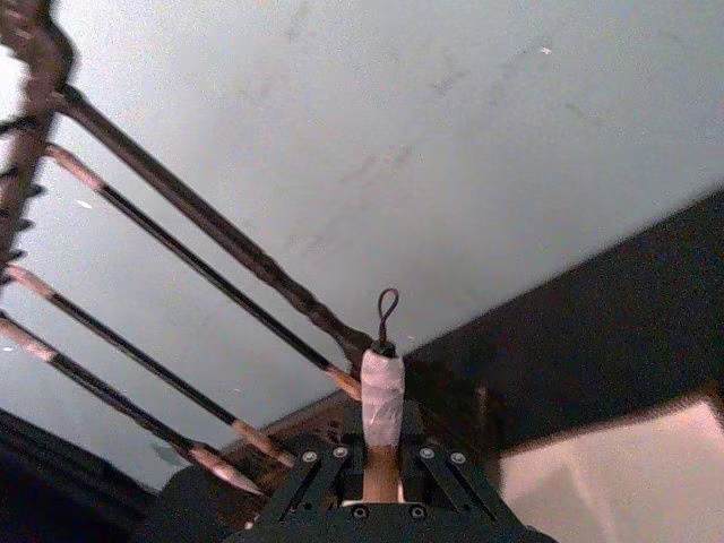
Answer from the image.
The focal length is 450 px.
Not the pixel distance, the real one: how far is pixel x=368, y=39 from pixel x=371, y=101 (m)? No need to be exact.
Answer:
I get 0.04 metres.
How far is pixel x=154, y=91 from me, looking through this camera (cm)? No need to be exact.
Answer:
Somewhere near 37 centimetres.
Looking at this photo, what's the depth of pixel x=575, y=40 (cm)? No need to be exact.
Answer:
Close to 28 centimetres.
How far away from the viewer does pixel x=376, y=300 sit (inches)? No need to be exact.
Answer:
18 inches from the camera.
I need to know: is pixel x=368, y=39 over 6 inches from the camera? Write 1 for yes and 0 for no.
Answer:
1
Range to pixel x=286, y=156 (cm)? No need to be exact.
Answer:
38 centimetres, roughly.
